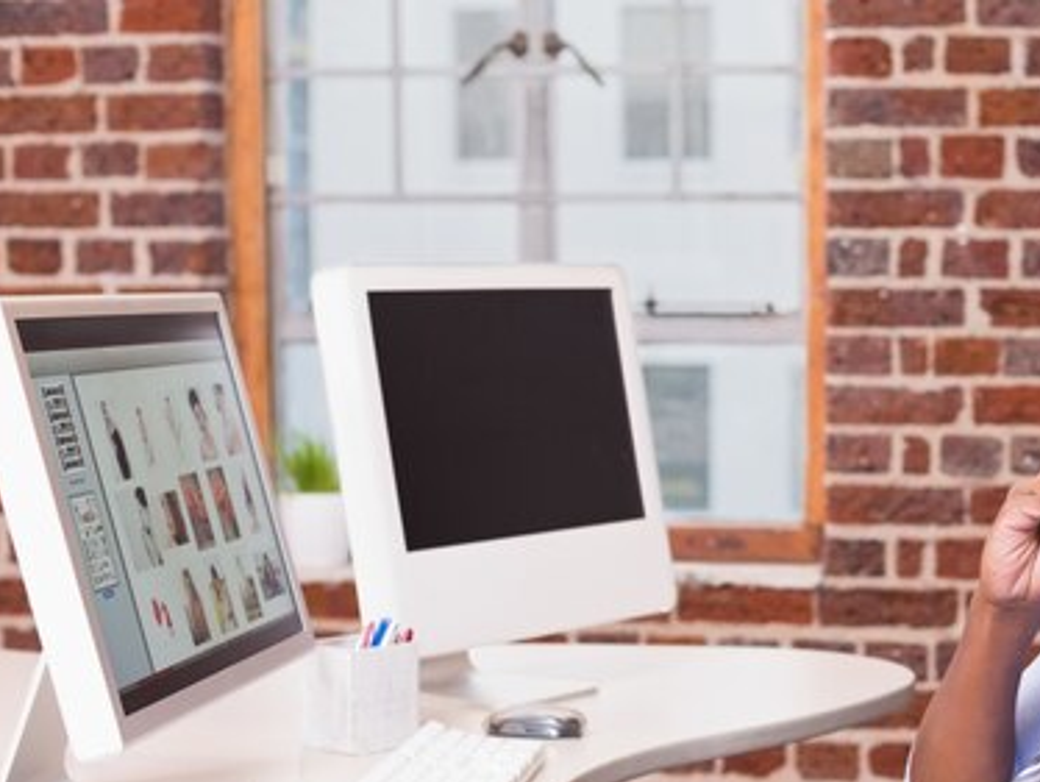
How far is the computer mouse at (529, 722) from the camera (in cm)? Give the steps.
Edge pixels: (488, 718), (585, 724)
Actual size ≈ 10.3 cm
Size in pixels = √((585 − 488)² + (724 − 718)²) = 97 px
Focal length ≈ 2290 px
Depth = focal length × actual size ÷ size in pixels = 2290 × 10.3 ÷ 97 = 243.2 cm
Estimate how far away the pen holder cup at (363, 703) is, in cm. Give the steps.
Edge pixels: (349, 637), (349, 755)
Actual size ≈ 12.0 cm
Size in pixels = 755 − 637 = 118 px
Depth = focal length × actual size ÷ size in pixels = 2290 × 12.0 ÷ 118 = 232.9 cm
